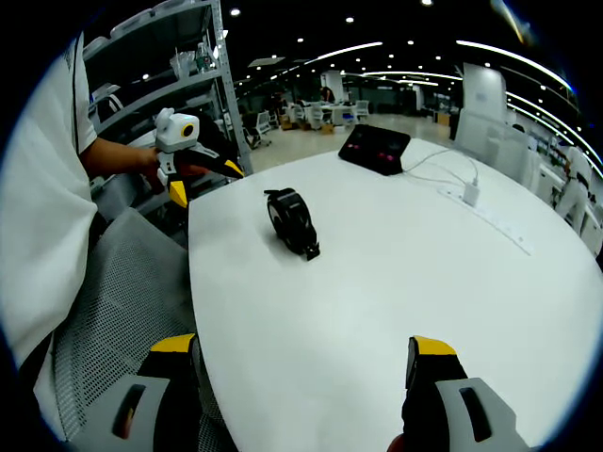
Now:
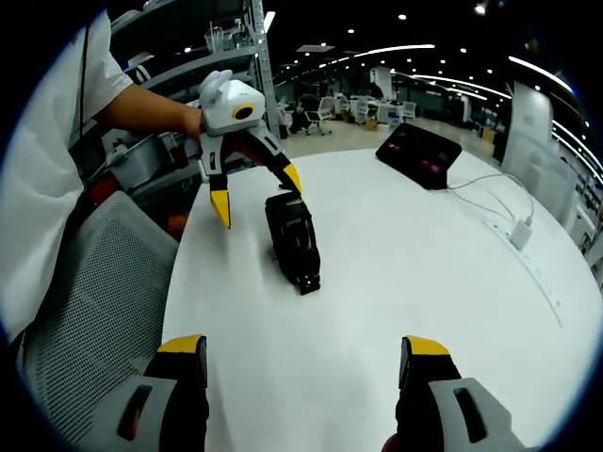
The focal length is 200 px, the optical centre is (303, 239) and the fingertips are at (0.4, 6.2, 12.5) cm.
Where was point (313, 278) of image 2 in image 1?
[313, 246]
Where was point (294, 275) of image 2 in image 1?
[299, 247]
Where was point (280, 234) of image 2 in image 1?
[285, 217]
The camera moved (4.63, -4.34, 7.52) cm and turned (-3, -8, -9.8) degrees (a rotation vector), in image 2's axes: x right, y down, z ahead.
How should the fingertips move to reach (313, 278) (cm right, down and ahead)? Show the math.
Same point in image 1: (313, 246)
Lens distortion: small
Without the rotation = (313, 246) rotated by (3, 8, 9.8) degrees = (341, 240)
Shift in y = 240 - 278 = -38 px
Pixels from centre = 240 - 239 = 1 px
Depth = (focal length × move down - pixels from centre × move ahead) / shift = (200 × (-4.34) - 1 × 7.52) / (-38) = (-868 - 7.52) / (-38) = -875.52 / (-38) = 23.0 cm
Right of the camera = (x - centre x) × depth / focal length = (313 - 303) × 23.0 / 200 = 1.1 cm
Down from the camera = (y - centre y) × depth / focal length = (278 - 239) × 23.0 / 200 = 4.5 cm
From the fingertips = (right, down, depth) - fingertips = (1.1, 4.5, 23.0) - (0.4, 6.2, 12.5) = (0.7, -1.7, 10.5) cm
Would the fingertips close on that exact spot? no
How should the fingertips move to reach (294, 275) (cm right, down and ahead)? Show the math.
Same point in image 1: (299, 247)
Lens distortion: small
Without the rotation = (299, 247) rotated by (3, 8, 9.8) degrees = (326, 238)
Shift in y = 238 - 275 = -37 px
Pixels from centre = 238 - 239 = -1 px
Depth = (focal length × move down - pixels from centre × move ahead) / shift = (200 × (-4.34) - (-1) × 7.52) / (-37) = (-868 - (-7.52)) / (-37) = -860.48 / (-37) = 23.3 cm
Right of the camera = (x - centre x) × depth / focal length = (294 - 303) × 23.3 / 200 = -1.0 cm
Down from the camera = (y - centre y) × depth / focal length = (275 - 239) × 23.3 / 200 = 4.2 cm
From the fingertips = (right, down, depth) - fingertips = (-1.0, 4.2, 23.3) - (0.4, 6.2, 12.5) = (-1.4, -2.0, 10.8) cm
Would the fingertips close on that exact spot? no
